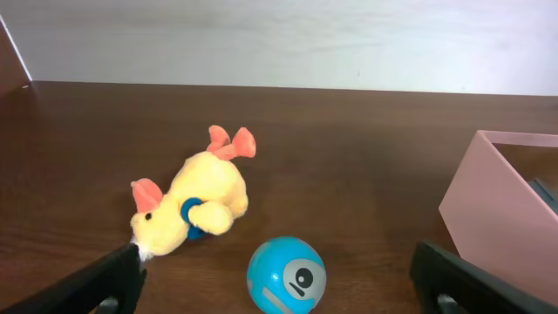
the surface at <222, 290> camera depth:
9.3 inches
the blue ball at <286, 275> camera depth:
7.4 inches
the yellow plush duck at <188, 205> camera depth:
9.7 inches
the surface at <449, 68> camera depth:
22.2 inches
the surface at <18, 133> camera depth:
17.0 inches
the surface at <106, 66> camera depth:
23.4 inches
